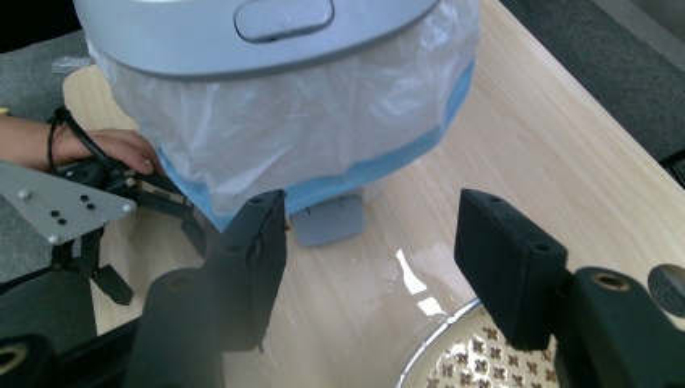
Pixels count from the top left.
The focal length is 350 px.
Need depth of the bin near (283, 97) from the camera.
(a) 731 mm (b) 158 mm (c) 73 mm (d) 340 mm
(b) 158 mm
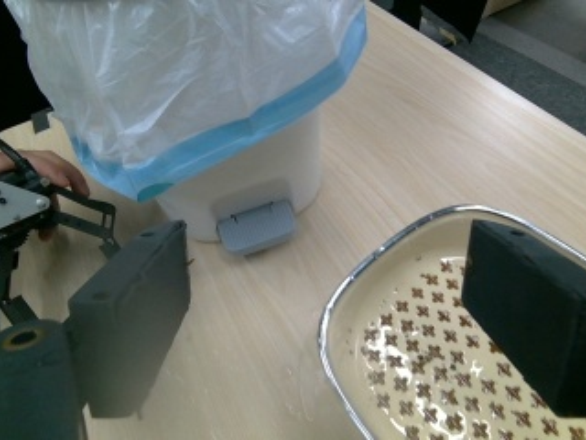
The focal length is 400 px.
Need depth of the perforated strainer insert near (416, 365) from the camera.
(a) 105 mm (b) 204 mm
(b) 204 mm
